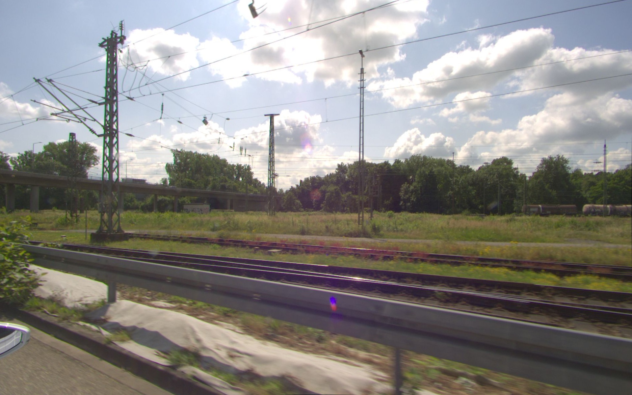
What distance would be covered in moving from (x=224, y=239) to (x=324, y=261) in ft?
31.9

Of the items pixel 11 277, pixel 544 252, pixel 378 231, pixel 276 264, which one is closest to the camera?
pixel 11 277

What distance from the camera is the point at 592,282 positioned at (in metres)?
8.20

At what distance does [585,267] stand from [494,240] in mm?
9717

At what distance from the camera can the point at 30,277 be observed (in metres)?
5.03

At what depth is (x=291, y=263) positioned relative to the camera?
32.3 feet

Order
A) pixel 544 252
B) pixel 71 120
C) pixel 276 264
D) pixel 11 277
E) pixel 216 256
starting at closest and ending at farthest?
pixel 11 277
pixel 276 264
pixel 216 256
pixel 544 252
pixel 71 120

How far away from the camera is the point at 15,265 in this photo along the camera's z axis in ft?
17.0

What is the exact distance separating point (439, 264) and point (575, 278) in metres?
3.64

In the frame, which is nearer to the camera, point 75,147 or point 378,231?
point 378,231

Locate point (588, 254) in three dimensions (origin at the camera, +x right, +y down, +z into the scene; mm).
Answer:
(9711, 1764, 11529)

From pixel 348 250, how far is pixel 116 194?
1289 cm

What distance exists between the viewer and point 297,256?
1235 centimetres

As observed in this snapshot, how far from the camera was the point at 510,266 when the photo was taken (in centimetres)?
1026

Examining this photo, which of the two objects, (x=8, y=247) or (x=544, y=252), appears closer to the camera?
(x=8, y=247)

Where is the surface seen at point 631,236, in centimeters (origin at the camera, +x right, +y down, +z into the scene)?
(1951, 199, 2002)

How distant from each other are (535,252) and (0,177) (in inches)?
3344

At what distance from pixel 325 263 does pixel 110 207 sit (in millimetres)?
13203

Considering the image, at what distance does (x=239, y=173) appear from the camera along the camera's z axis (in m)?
34.5

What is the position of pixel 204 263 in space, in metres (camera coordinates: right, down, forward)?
(-3.58, 1.85, 10.38)

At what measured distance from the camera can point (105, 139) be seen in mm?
17389

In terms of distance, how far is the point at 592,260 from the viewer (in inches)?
449

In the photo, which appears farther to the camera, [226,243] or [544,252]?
[226,243]
